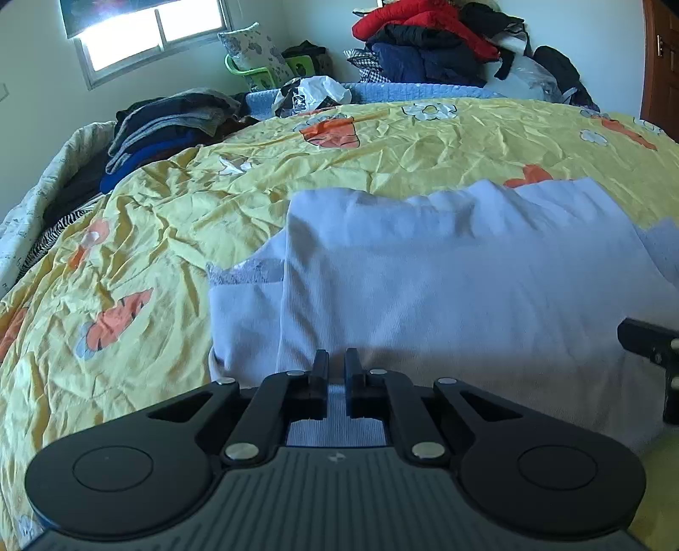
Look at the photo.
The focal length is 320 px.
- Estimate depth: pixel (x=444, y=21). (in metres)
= 0.974
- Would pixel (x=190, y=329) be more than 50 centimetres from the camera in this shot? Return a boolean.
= false
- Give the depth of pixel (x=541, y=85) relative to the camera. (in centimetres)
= 106.6
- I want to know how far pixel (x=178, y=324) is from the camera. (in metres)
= 0.217
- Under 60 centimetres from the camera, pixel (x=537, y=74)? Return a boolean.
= false
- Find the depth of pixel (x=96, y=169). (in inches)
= 23.3
